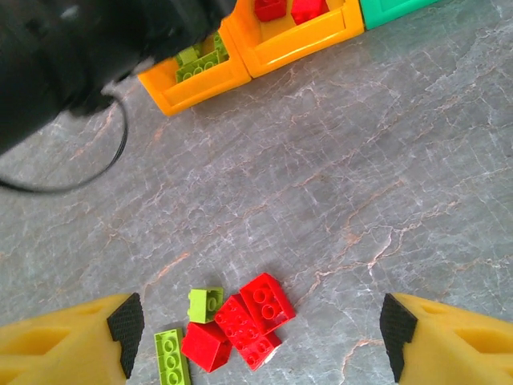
> sideways + vertical offset from gripper axis to the orange bin at 271,44
No need to be exact.
0 inches right and 3 inches up.
> The gripper needs to line up with the red block at 205,345; what side-to-side move does that take? No need to be exact.
2 inches left.
> Would the hand remain short of the orange bin at 271,44 following a 30 inches forward move along its axis? True or false?
False.
> Would the jaws have to travel up or down in the wrist-cam image to be aimed directly at the red block at 205,345?
Down.
> In the eye-in-hand camera, how far vertically is the red lego at 305,12 from the gripper's approach line? No need to be exact.
4 inches up.
> Along the direction of approach, how far does the red lego at 305,12 lie ahead of the tips? No need to be exact.
12 inches.
> Sideways move to line up with the red lego at 305,12, please. No need to be exact.
2 inches right.
> Distance from the jaw tips to the red block at 205,345 along the approach axis? No need to be exact.
5 inches.
